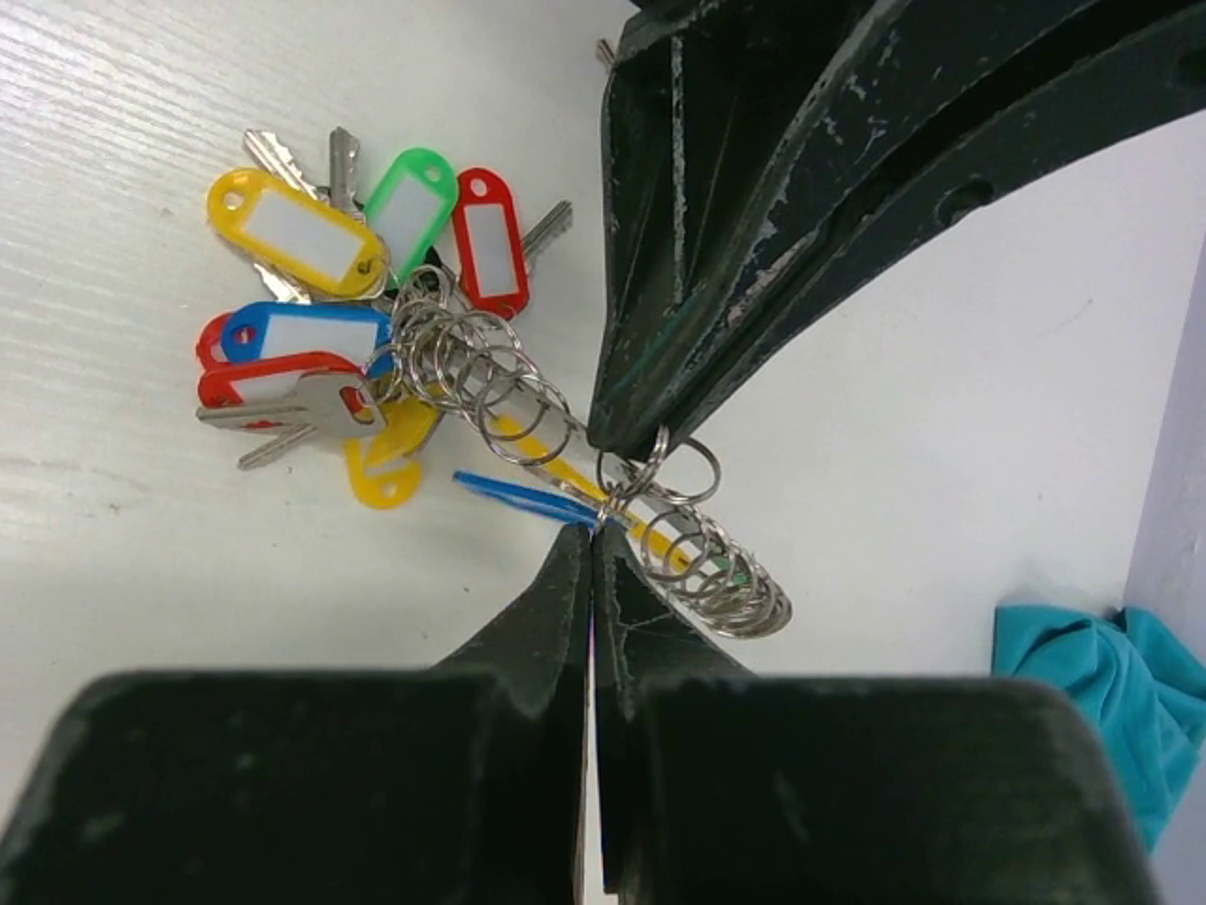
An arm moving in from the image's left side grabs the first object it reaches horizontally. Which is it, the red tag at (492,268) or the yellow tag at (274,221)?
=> the yellow tag
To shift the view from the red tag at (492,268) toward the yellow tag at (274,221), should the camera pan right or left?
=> left
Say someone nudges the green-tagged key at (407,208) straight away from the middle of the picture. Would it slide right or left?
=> left
